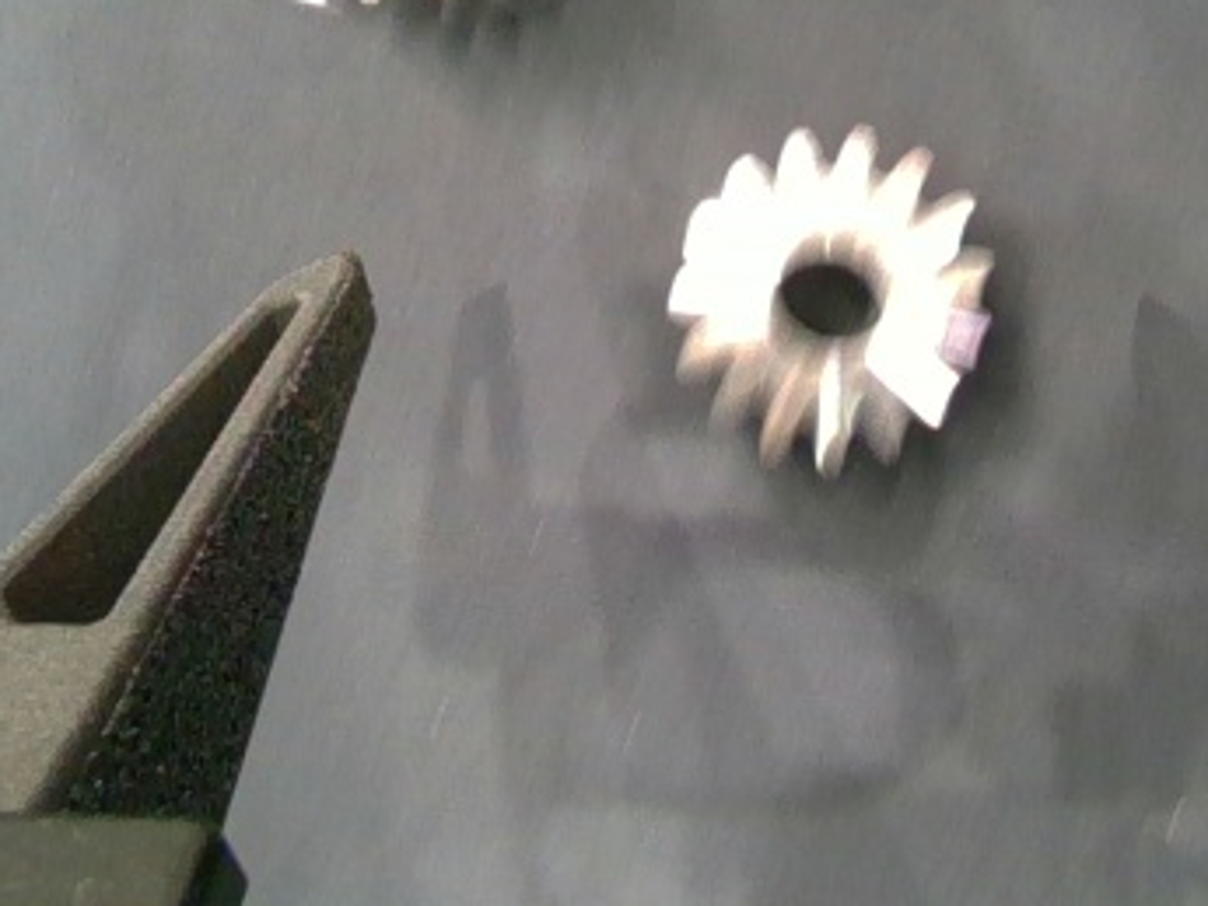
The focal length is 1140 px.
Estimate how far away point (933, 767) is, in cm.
18.2
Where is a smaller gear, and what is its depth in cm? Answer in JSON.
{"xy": [831, 337], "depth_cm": 16.5}
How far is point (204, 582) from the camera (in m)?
0.08
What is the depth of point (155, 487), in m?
0.09
